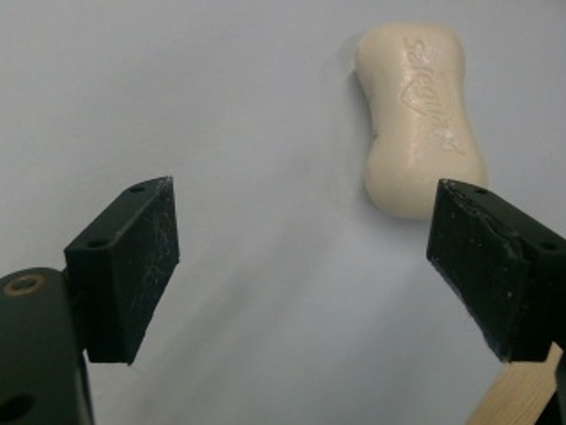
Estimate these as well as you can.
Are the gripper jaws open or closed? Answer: Open
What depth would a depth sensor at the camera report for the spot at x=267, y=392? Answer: The camera is 15.0 cm from the spot at x=267, y=392.
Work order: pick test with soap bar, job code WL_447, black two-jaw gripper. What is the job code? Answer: WL_447
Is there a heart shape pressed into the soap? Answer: Yes, a heart shape is pressed into its surface.
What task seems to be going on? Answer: A gripper seems to be getting ready to pick up a bar of soap.
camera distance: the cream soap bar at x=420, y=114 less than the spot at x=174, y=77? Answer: yes
